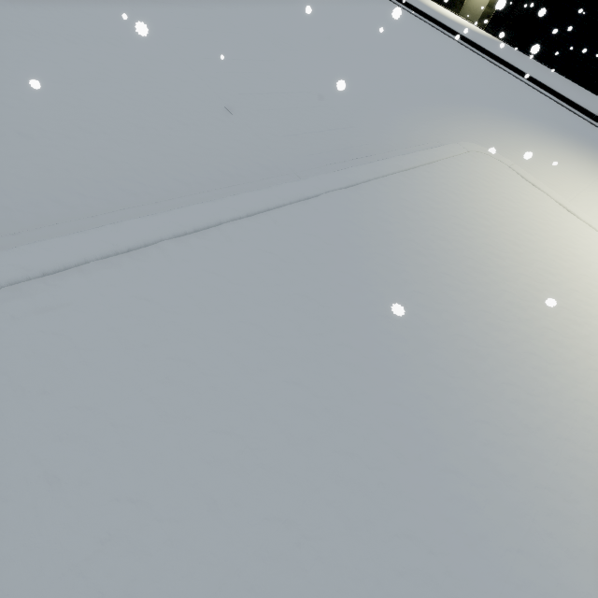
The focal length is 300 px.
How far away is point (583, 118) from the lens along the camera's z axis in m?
13.1

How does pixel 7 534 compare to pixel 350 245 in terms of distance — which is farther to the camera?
pixel 350 245

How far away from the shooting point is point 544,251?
4.84 meters

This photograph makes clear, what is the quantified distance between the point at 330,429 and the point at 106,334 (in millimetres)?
1857

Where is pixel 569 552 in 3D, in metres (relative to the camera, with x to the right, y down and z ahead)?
(2.07, 1.95, 2.29)

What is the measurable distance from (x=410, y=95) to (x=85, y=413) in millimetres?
10119

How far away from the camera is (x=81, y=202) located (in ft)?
10.5

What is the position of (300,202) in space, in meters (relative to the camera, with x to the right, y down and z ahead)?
(0.02, -1.24, 3.82)

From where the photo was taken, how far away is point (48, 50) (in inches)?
183

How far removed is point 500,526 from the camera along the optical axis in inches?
88.7

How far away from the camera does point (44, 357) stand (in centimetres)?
206

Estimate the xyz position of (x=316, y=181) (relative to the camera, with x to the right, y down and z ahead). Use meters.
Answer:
(0.24, -1.61, 4.11)

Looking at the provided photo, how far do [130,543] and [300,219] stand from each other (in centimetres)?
319

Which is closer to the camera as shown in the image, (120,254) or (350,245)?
(120,254)

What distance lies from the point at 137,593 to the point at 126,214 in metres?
3.09

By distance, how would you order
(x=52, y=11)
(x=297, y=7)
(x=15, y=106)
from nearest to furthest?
(x=15, y=106) → (x=52, y=11) → (x=297, y=7)

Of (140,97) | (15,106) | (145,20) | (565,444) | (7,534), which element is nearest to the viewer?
(7,534)

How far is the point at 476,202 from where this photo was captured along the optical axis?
17.0ft

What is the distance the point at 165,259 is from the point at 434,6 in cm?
2617

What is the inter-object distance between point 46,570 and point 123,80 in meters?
6.04

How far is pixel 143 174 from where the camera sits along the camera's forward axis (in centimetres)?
371

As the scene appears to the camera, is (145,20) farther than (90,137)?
Yes

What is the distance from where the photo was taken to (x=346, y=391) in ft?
8.29
